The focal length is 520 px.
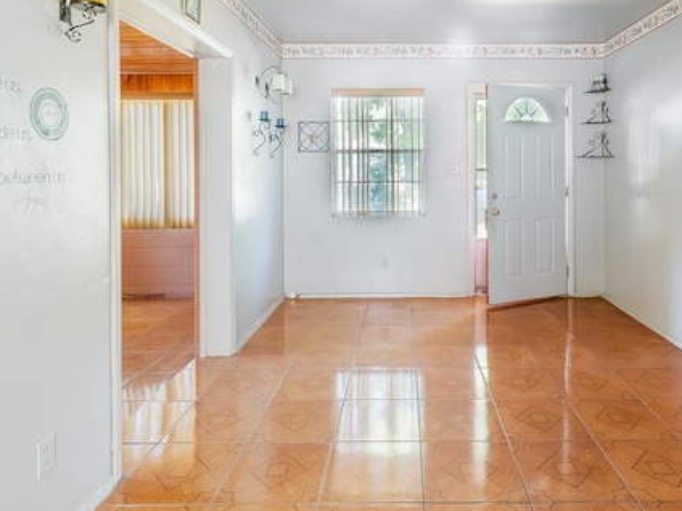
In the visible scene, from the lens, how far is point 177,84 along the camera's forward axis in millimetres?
5764

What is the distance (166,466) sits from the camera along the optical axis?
2332 millimetres

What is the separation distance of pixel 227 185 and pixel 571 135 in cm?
328

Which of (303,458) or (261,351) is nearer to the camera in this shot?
(303,458)

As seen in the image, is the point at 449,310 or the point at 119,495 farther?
the point at 449,310

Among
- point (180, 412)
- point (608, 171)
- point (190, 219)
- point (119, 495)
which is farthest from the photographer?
point (190, 219)

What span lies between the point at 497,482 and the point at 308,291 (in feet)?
11.1

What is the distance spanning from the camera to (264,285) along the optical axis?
4516 millimetres

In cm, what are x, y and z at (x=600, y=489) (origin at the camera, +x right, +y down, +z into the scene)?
(100, 90, 192)

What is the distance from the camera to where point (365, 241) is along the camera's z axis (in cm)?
512

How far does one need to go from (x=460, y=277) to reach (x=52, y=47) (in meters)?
4.03

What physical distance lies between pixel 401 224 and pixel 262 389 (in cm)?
247

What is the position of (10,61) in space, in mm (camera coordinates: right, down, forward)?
(-951, -568, 1620)

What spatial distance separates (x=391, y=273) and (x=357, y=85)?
1.86 m

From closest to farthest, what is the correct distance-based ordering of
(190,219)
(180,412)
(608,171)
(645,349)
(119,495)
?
(119,495) → (180,412) → (645,349) → (608,171) → (190,219)

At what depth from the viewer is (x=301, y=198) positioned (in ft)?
16.8

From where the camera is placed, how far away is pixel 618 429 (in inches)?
92.8

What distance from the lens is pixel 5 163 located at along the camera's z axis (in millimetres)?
1630

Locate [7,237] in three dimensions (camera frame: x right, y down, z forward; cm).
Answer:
(-96, -6, 164)

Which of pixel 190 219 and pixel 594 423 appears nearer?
pixel 594 423

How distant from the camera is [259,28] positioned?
13.6 ft

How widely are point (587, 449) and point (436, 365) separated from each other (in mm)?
1229

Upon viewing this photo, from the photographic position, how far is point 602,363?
320cm
